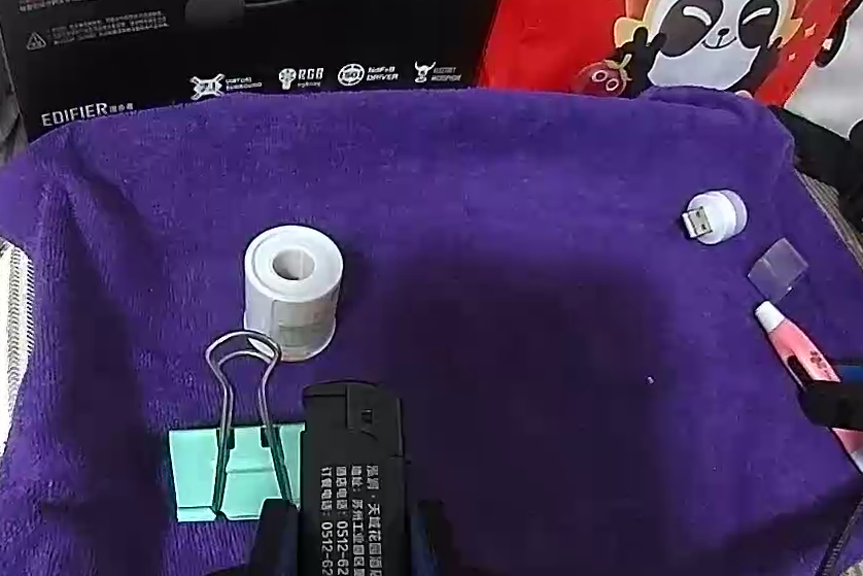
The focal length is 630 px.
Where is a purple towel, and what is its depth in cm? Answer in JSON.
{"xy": [616, 444], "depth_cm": 19.6}
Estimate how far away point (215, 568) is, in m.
0.161
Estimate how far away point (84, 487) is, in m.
0.140
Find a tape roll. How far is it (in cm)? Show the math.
Location: (296, 268)
Endpoints: (291, 361), (295, 226)
Apparent span = sqrt((295 - 291)**2 + (361 - 226)**2) = 135 px
Actual span ~ 4.1 cm
Depth = focal length * actual span / apparent span = 630 * 4.1 / 135 = 19.1 cm
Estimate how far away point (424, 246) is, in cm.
22.9
